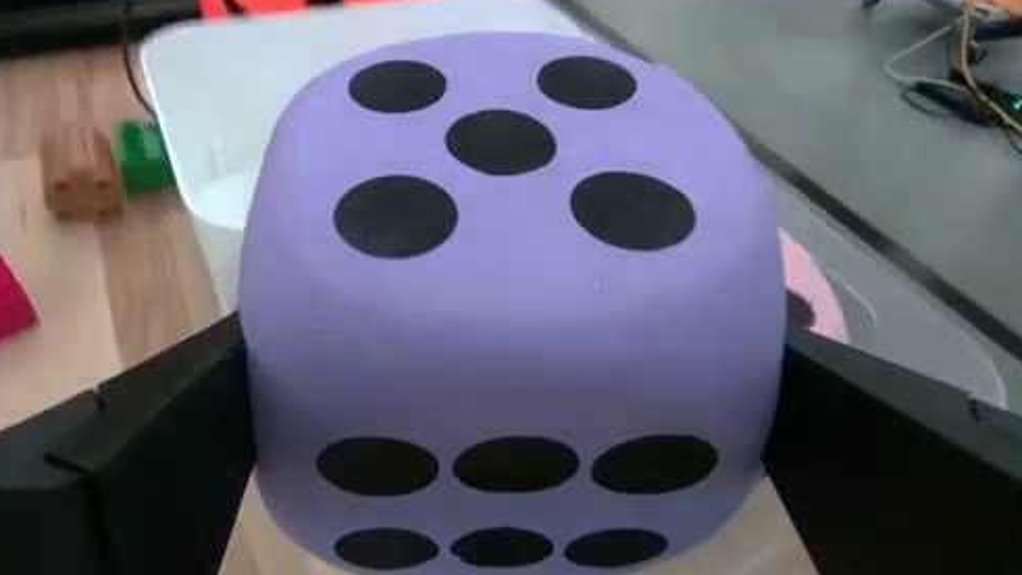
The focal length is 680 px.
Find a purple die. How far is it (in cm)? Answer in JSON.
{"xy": [504, 294], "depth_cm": 8.1}
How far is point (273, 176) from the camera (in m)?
0.094
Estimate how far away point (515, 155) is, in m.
0.094
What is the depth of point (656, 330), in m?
0.081
